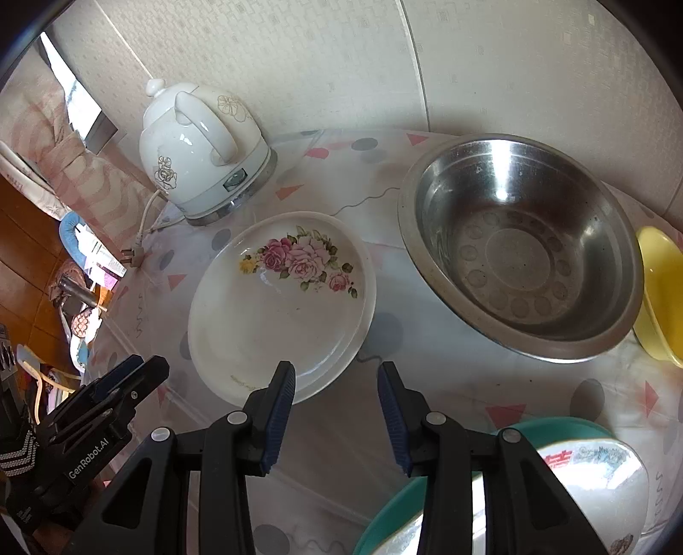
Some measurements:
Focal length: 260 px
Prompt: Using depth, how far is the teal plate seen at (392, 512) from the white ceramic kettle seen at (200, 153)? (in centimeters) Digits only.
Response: 33.8

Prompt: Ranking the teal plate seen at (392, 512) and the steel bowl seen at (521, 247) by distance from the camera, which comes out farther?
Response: steel bowl

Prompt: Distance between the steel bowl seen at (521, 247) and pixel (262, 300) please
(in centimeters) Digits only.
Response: 21.0

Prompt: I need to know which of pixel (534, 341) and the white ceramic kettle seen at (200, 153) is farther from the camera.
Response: white ceramic kettle seen at (200, 153)

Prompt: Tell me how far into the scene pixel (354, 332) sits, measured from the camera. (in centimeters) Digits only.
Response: 15.0

